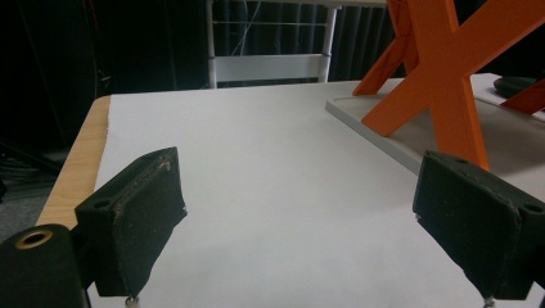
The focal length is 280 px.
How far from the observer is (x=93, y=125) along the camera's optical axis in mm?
338

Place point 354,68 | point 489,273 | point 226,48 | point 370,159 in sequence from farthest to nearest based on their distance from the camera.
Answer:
1. point 354,68
2. point 226,48
3. point 370,159
4. point 489,273

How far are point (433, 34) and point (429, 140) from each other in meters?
0.114

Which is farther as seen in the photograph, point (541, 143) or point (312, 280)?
point (541, 143)

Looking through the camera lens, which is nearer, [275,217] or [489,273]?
[489,273]

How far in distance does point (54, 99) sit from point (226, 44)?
3.729 ft

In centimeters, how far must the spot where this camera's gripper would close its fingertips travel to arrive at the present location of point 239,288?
7.4

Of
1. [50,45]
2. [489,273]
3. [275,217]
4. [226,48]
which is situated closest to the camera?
[489,273]

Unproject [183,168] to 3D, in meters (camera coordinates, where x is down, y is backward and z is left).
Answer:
(0.012, -0.237, 0.076)

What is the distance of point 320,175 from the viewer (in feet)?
0.769

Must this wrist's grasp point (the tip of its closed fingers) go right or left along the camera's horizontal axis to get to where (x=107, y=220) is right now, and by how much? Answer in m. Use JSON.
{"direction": "left", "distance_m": 0.047}

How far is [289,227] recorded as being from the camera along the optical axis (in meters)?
0.181

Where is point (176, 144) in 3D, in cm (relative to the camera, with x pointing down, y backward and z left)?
(-1.0, -27.3, 9.4)

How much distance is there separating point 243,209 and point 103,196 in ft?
0.434

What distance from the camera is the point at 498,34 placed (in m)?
0.167

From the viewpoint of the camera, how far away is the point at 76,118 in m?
1.329

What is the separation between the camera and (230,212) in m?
0.192

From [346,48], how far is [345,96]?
2.167 meters

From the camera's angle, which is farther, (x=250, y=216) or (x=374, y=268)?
(x=250, y=216)

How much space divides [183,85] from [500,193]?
1960mm

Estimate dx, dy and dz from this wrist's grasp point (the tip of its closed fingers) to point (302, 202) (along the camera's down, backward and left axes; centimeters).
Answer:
(2.8, -9.0, -1.2)

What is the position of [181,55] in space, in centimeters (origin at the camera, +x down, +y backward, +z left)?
(-62.8, -177.2, 57.9)

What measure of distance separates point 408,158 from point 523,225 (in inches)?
7.70

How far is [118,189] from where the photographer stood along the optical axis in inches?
2.80

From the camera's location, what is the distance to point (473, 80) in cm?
52.8

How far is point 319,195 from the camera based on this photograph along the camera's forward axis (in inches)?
8.30

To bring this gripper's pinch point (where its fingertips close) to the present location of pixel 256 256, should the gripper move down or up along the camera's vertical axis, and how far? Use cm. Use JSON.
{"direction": "down", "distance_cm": 5.2}
